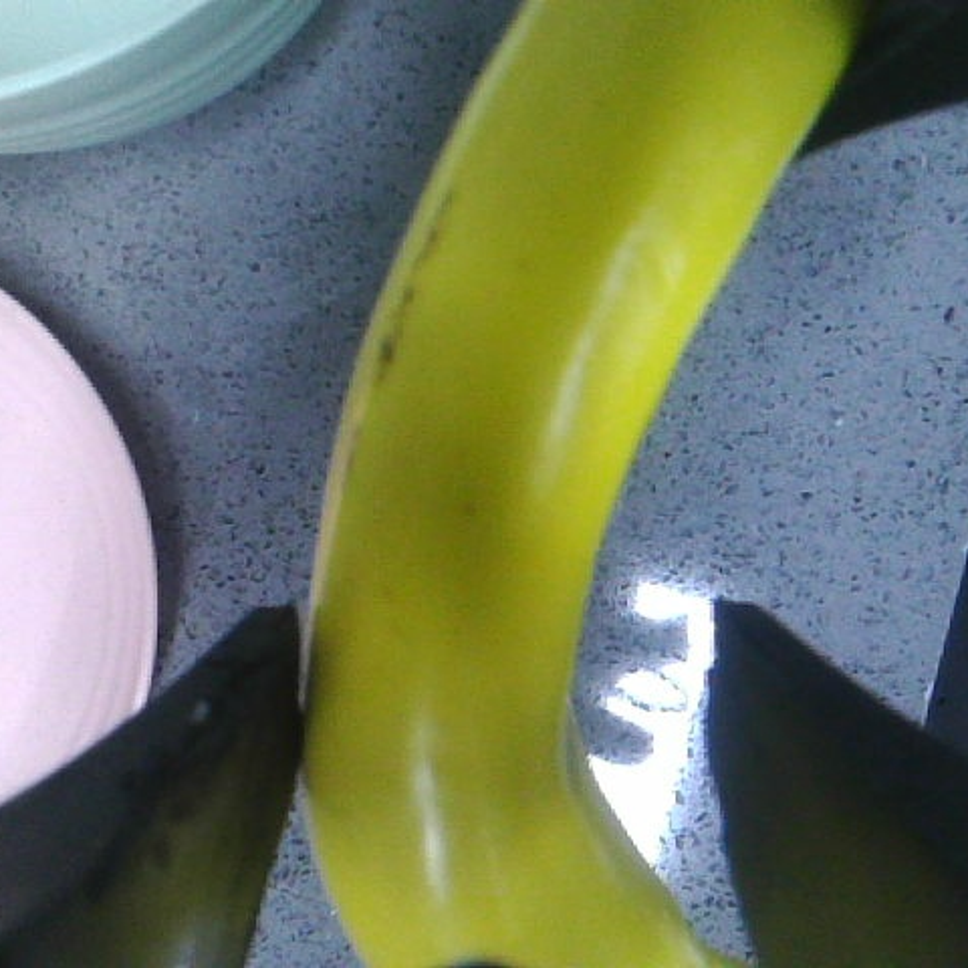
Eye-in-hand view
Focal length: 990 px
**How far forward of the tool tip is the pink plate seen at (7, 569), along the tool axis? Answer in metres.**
About 0.136 m.

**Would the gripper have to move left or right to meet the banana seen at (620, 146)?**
Right.

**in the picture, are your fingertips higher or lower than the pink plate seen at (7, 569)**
Lower.

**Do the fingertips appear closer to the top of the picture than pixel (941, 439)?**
No.

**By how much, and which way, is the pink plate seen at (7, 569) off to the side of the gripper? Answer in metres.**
0.126 m to the left.

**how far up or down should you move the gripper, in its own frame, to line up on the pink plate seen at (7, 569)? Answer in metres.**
0.050 m down.

